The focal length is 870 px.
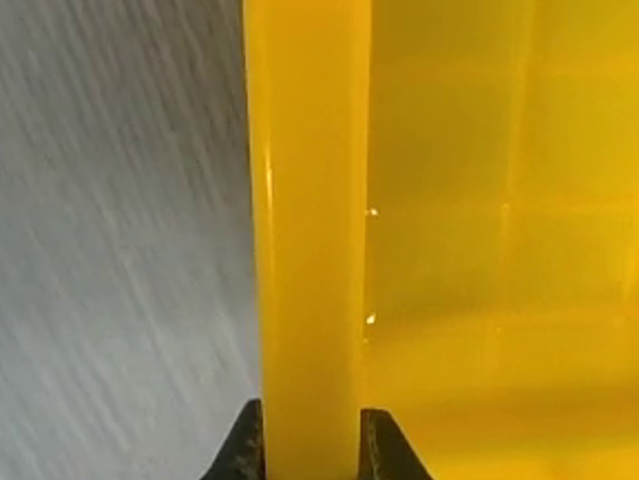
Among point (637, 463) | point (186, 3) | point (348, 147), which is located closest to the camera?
point (348, 147)

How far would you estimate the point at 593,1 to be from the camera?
5.87 inches

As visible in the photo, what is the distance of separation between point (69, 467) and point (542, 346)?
10.6 centimetres

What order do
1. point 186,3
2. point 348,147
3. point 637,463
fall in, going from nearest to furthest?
point 348,147 → point 186,3 → point 637,463

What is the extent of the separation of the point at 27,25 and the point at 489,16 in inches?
2.99

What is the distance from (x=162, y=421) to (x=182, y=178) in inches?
2.28

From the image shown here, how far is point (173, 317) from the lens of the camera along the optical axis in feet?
0.573

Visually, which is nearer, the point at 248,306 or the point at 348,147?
the point at 348,147

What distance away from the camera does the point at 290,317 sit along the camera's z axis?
10.3 cm

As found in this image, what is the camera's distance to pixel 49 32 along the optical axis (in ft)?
0.477

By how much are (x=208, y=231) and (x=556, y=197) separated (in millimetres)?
66

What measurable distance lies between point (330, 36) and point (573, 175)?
83 millimetres

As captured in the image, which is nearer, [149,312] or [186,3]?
[186,3]

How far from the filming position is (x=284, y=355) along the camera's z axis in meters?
0.104

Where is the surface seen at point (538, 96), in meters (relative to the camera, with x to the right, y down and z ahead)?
(0.039, -0.025, 0.155)

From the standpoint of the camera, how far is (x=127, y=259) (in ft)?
0.549

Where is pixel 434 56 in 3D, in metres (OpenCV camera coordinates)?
(0.020, -0.031, 0.151)

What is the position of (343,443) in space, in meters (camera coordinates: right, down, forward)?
(0.003, 0.026, 0.109)

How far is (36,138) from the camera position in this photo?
15.3cm

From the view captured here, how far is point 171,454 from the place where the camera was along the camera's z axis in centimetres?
19.3

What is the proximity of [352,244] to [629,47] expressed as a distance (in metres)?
0.080

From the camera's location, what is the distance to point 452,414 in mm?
178
